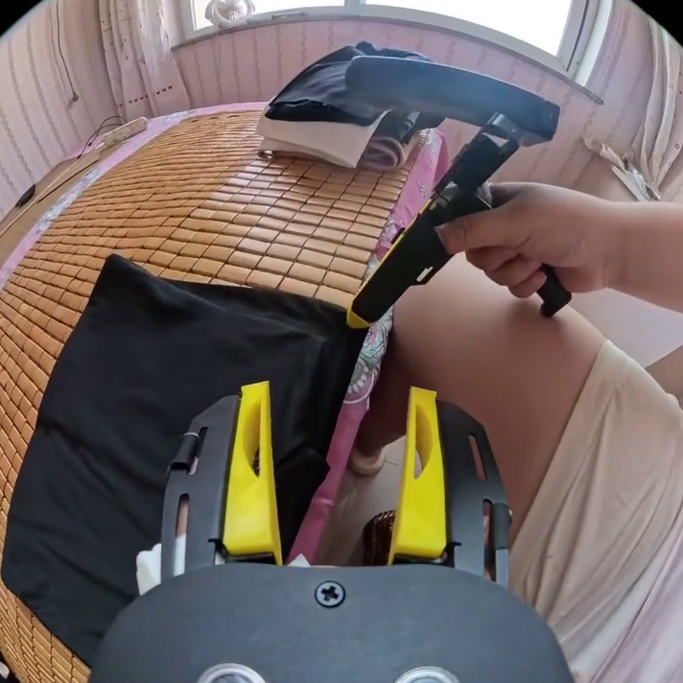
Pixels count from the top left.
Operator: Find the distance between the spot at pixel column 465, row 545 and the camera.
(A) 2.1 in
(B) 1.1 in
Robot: (A) 2.1 in
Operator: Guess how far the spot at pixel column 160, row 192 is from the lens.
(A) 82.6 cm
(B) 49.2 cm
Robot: (B) 49.2 cm
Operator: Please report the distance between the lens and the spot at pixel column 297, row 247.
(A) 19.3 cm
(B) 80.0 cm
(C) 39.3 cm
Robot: (C) 39.3 cm
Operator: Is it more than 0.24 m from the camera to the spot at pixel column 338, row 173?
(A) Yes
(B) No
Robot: (A) Yes
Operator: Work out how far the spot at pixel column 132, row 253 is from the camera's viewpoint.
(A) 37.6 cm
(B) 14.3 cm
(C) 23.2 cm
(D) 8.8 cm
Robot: (A) 37.6 cm
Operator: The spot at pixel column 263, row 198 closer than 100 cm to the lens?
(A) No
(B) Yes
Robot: (B) Yes
